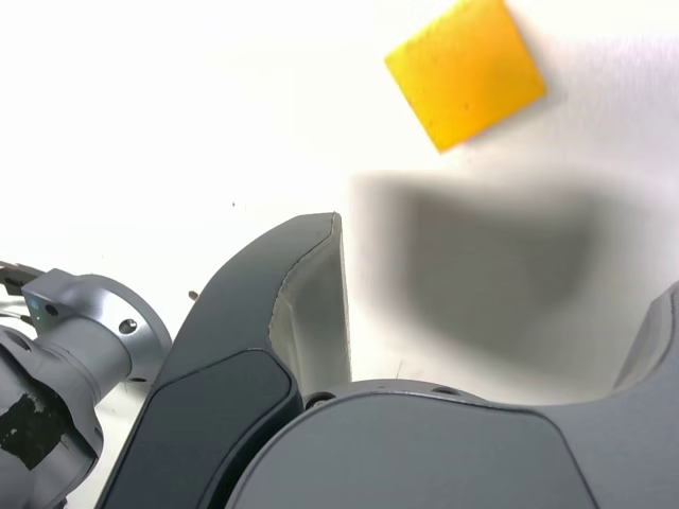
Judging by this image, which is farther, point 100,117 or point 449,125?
point 100,117

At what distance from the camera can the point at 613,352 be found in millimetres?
213

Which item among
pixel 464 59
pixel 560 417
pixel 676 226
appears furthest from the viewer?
pixel 676 226

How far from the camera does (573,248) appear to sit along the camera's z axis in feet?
0.637

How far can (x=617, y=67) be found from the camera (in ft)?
0.511

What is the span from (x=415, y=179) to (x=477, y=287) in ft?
0.224

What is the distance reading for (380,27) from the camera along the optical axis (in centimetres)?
17.5

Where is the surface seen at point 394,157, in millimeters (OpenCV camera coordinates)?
(28, -47, 200)

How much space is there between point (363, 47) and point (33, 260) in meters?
0.317

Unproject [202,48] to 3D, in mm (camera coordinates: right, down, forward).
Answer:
(-67, -103, 204)

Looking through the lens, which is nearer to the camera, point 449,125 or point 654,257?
point 449,125

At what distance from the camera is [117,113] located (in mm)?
239

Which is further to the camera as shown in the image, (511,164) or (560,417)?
(511,164)

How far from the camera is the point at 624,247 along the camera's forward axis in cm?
18.7

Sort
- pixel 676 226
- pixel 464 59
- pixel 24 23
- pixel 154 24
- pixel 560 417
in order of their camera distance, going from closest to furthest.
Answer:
1. pixel 560 417
2. pixel 464 59
3. pixel 676 226
4. pixel 154 24
5. pixel 24 23

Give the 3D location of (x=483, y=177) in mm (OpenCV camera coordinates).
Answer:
(68, -36, 192)

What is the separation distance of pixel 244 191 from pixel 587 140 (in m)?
0.171

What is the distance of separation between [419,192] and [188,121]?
0.132 metres

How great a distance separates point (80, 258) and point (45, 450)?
13.4 centimetres

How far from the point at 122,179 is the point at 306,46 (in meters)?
0.151

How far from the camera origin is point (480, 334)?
0.769 feet

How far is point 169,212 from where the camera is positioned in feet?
0.865

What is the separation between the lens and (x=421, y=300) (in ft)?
0.772
